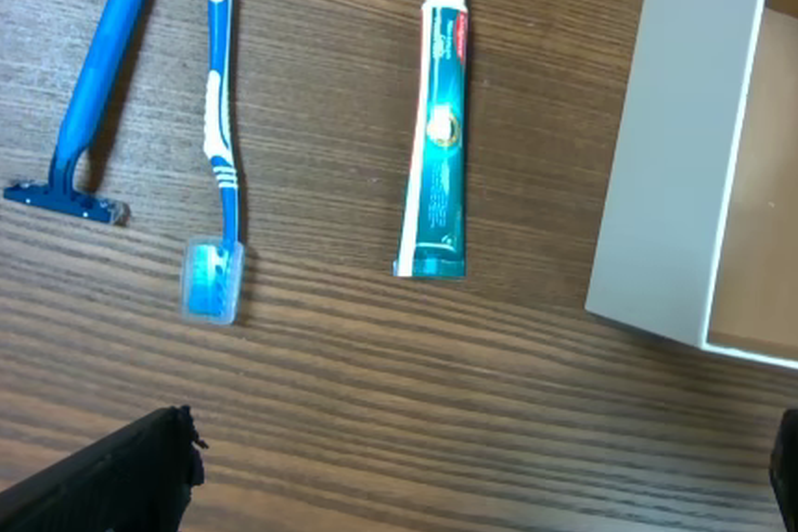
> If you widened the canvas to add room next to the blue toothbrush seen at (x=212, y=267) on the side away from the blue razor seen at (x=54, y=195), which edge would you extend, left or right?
Right
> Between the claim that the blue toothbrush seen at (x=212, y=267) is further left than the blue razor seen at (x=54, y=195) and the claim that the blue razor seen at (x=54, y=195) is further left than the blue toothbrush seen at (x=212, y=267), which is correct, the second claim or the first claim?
The second claim
